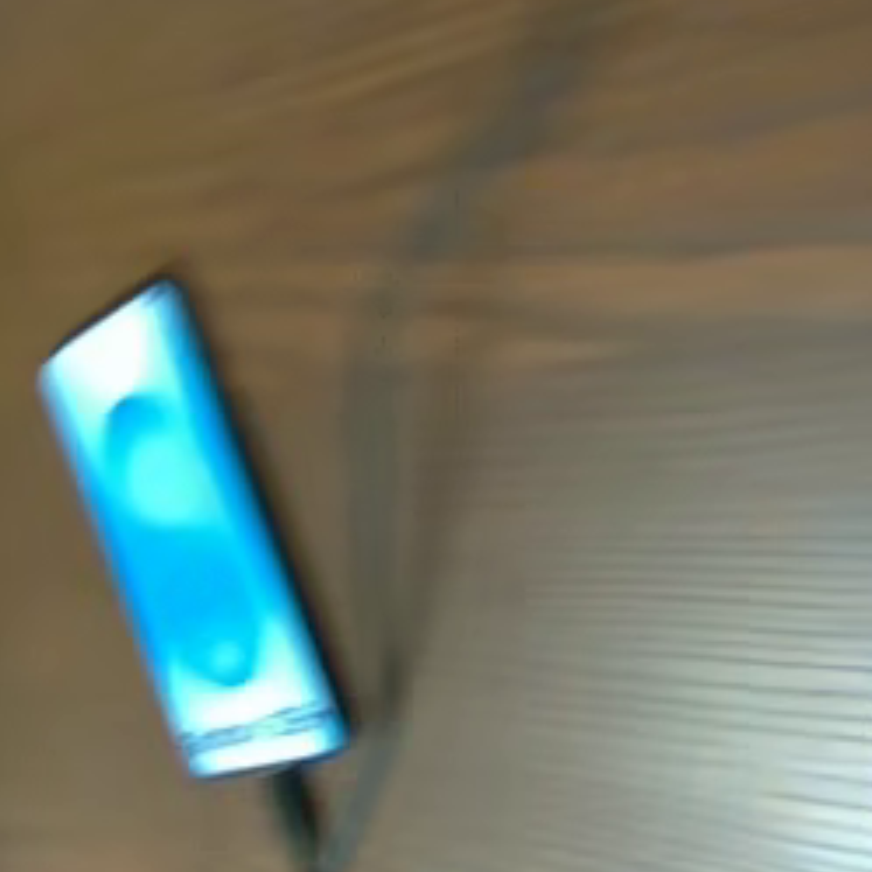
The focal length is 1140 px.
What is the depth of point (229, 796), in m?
0.40
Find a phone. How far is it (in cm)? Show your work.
Position in the image: (141, 421)
Endpoints: (103, 317), (274, 765)
Apparent size = √((274 - 103)² + (765 - 317)²) = 480 px
True size ≈ 15.8 cm
Distance = focal length · true size / apparent size = 1140 · 15.8 / 480 = 37.5 cm
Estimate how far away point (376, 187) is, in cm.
31.3
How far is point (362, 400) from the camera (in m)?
0.33
